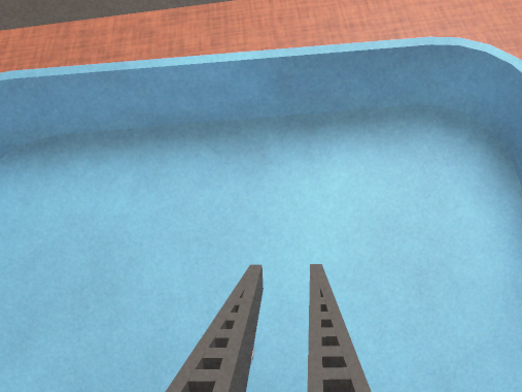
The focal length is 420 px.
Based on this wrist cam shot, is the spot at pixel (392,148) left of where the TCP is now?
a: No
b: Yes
a
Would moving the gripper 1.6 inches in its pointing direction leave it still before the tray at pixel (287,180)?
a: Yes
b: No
a
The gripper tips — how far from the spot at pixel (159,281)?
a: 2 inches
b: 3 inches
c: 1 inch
b
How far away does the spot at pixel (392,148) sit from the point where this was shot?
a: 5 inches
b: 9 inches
b
